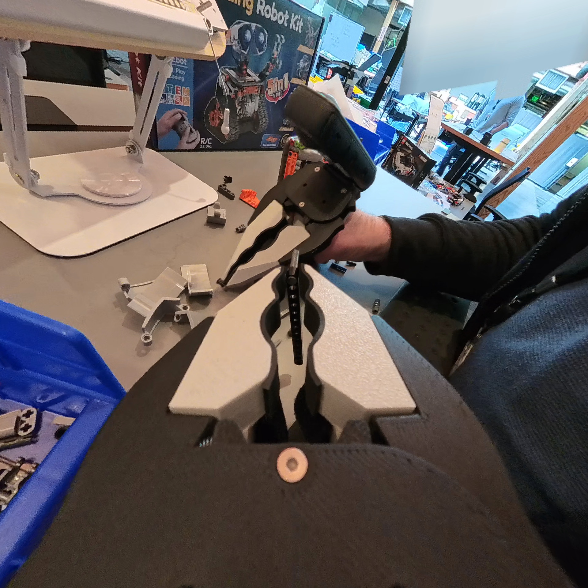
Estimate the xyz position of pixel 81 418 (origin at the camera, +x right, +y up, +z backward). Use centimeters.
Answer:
(-10.6, -6.2, -12.3)

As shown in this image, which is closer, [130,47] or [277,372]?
[277,372]

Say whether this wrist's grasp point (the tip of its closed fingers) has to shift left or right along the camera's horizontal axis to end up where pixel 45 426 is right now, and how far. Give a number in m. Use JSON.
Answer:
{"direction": "left", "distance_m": 0.154}

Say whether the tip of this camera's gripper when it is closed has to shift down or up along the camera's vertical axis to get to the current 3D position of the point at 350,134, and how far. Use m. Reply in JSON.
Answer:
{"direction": "up", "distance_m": 0.107}

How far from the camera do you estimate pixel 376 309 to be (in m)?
0.323

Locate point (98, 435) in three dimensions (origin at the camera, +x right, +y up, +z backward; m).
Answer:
(-0.046, -0.033, -0.058)

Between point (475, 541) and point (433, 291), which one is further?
point (433, 291)

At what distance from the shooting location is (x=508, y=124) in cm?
284.5

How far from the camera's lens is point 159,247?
0.912 feet

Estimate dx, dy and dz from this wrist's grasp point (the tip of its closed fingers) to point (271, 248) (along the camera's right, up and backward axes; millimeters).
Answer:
(-23, 30, -96)

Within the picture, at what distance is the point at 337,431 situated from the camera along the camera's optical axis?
0.271 feet

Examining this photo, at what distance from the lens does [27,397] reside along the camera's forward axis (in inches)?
5.82

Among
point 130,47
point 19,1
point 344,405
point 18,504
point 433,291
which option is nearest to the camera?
point 344,405

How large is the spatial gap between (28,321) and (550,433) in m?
0.290

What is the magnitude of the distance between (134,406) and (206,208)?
0.336 meters

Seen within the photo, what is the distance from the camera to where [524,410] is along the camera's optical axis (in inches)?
7.00

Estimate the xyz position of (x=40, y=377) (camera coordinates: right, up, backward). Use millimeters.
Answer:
(-131, -43, -127)

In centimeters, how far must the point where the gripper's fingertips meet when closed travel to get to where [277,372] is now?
8.6

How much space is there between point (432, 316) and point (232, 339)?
0.322 metres

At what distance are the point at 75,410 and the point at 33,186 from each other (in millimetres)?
249

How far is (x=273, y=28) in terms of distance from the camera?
1.306 ft

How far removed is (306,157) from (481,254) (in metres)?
0.273

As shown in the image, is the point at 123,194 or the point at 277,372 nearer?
the point at 277,372

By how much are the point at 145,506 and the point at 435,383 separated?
0.072 meters

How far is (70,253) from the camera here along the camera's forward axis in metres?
0.232

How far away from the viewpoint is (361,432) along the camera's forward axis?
5.8cm

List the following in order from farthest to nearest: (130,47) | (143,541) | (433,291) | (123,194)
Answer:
(433,291) > (123,194) > (130,47) > (143,541)
